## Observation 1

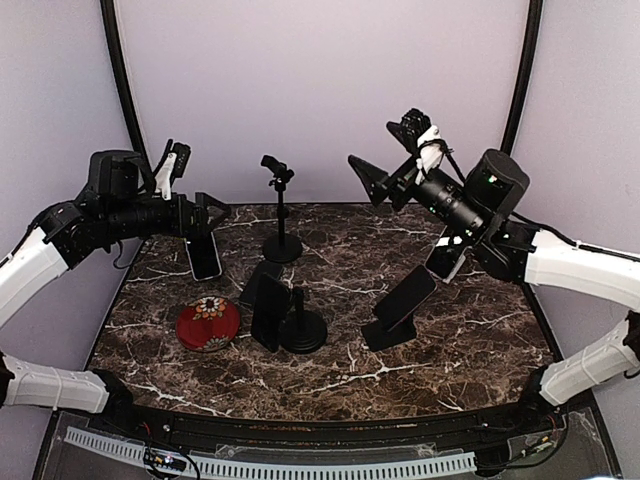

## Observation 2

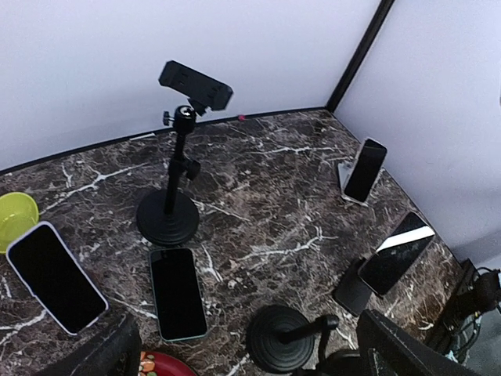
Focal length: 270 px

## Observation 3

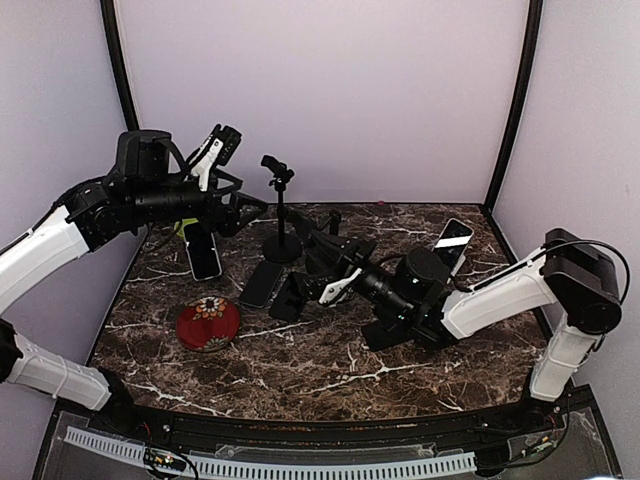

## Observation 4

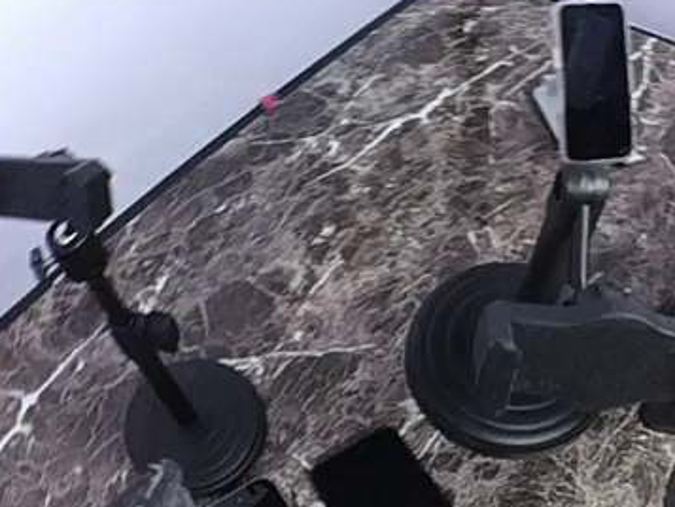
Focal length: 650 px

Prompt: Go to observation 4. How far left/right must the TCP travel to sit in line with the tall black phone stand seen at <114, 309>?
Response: Left 0.17 m.

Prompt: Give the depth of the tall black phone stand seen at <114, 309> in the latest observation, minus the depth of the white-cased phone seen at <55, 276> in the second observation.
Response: 0.06 m.

